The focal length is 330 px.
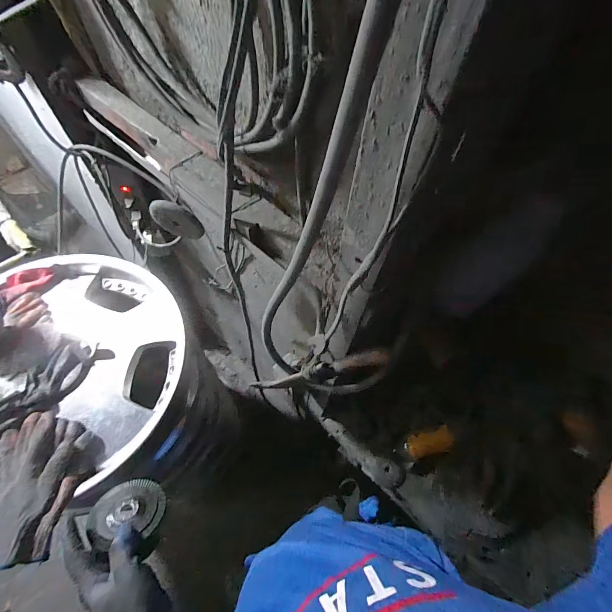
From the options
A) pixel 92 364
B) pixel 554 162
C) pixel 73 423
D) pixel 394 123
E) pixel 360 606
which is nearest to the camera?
pixel 394 123

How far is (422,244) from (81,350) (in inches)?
25.68

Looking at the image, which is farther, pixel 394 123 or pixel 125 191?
pixel 125 191

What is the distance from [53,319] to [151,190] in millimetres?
348

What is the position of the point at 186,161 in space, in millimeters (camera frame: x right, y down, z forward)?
(-169, -205, 475)

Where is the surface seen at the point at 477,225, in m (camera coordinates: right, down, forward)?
(0.220, -0.103, 0.430)

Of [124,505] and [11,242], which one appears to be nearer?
[124,505]

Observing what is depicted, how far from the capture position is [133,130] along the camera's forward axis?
0.519 meters

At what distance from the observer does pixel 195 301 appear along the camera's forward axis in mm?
1213

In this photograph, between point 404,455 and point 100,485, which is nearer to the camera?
point 100,485

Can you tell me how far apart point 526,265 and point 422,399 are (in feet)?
1.487

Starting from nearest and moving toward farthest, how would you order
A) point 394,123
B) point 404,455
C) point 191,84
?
point 394,123 → point 191,84 → point 404,455

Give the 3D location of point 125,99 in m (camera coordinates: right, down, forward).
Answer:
(-0.293, -0.336, 0.543)

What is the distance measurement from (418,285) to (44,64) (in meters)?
0.717

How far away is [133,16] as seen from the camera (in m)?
0.388

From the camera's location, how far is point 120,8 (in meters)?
0.382

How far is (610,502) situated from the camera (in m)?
0.327

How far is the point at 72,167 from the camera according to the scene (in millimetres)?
704

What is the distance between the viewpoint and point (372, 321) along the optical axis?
54.1 cm

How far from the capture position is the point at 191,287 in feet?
3.749

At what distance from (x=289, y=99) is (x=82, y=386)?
62.3cm

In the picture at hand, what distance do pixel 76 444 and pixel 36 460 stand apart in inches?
2.18

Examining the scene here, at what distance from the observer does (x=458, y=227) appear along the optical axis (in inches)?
17.50
